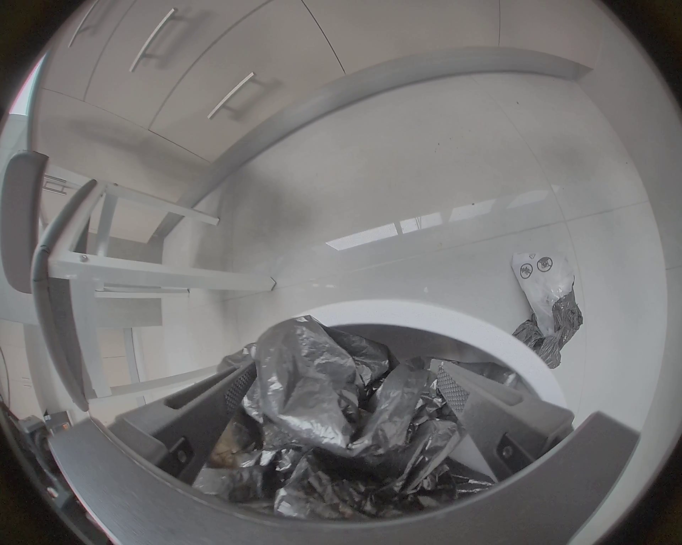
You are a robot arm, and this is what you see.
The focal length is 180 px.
Query: distance pixel 249,286 and pixel 217,181
[1] 1.534 m
[2] 0.545 m
[3] 0.914 m
Result: 2
Query: How far back from the lens is pixel 249,286?
[1] 0.372 m
[2] 0.199 m
Result: 1
Query: Pixel 353,291 and pixel 508,259: distance?
[1] 0.138 m
[2] 0.287 m
Result: 2
Query: Is it pixel 227,254 or pixel 508,259 that's closer to the camera?
[1] pixel 508,259
[2] pixel 227,254
Result: 1
Query: Calculate the distance from pixel 228,124 to pixel 227,254.
[1] 0.376 m
[2] 0.130 m
[3] 0.221 m
[4] 0.640 m
Result: 1
Query: Pixel 217,181 is how far from the camera?
[1] 0.385 m
[2] 0.245 m
[3] 0.604 m
[4] 0.156 m
Result: 3
